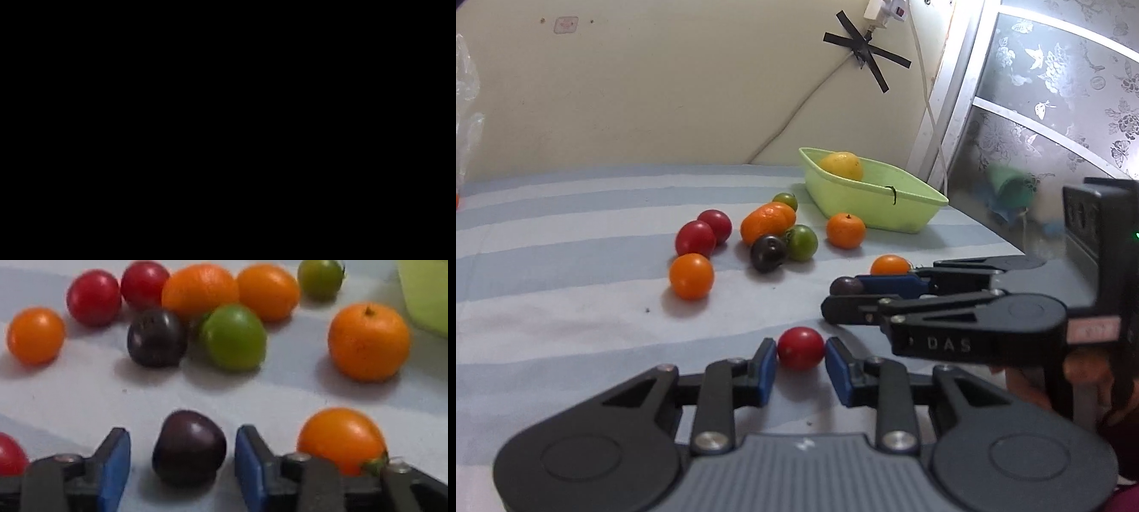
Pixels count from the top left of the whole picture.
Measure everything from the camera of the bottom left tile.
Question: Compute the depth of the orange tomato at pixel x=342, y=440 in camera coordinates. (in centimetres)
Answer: 14.0 centimetres

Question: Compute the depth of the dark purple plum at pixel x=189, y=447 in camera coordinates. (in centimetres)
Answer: 15.1 centimetres

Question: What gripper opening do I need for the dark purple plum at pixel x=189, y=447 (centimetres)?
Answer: 2.4 centimetres

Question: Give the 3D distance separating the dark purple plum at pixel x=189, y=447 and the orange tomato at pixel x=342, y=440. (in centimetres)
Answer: 5.1 centimetres

